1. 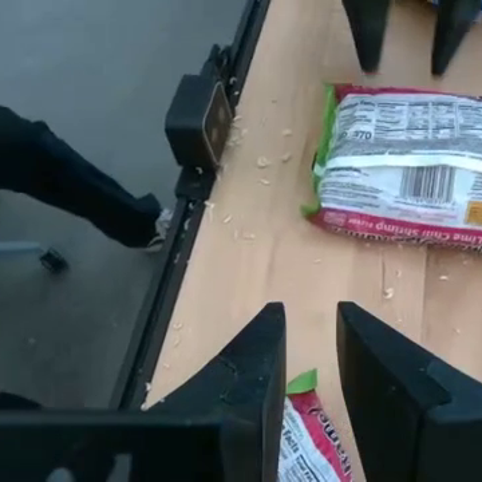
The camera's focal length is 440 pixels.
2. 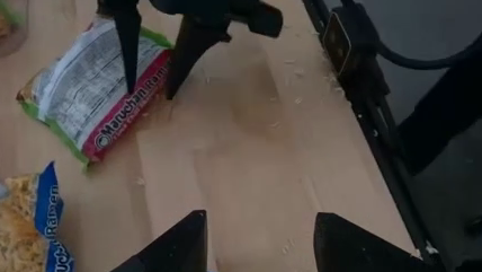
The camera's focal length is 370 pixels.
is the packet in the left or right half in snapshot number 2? left
